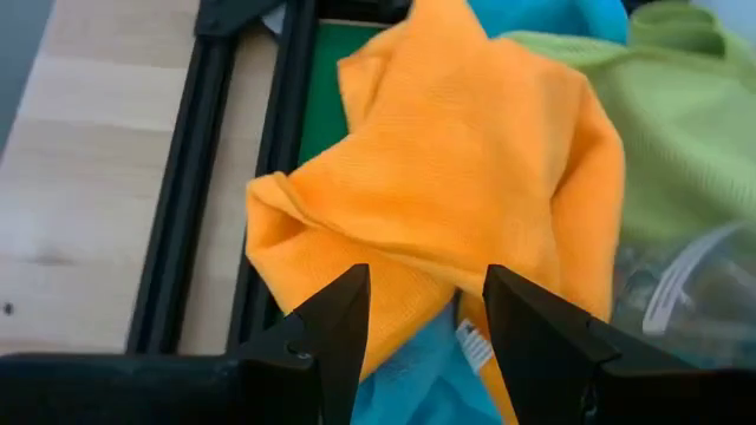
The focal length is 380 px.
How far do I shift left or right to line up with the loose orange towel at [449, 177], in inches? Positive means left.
-0.7
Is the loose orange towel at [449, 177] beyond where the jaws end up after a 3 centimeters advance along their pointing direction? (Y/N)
Y
